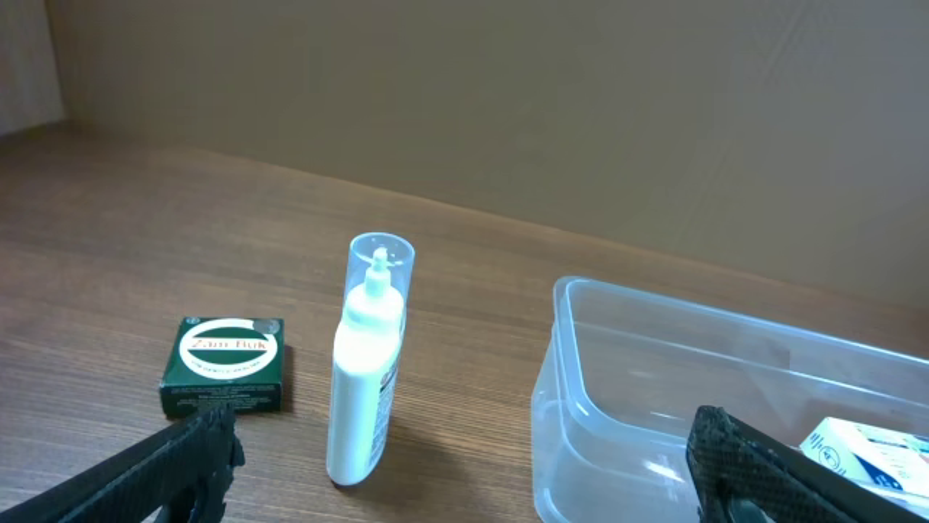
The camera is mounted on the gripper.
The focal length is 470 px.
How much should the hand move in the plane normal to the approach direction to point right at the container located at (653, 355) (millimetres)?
132 mm right; 130 mm down
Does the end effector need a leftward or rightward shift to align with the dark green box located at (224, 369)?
left
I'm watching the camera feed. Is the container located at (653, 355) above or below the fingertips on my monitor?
above
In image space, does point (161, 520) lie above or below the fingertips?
below
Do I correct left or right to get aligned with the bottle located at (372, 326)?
left
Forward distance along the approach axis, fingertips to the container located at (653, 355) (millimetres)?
around 196 mm
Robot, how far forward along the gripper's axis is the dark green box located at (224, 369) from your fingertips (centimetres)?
around 14.9 cm
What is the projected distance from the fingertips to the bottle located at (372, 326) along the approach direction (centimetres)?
around 10.6 cm
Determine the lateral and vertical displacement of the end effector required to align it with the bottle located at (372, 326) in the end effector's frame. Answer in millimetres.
41 mm left; 46 mm down
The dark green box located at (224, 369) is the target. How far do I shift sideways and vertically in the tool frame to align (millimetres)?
141 mm left; 105 mm down
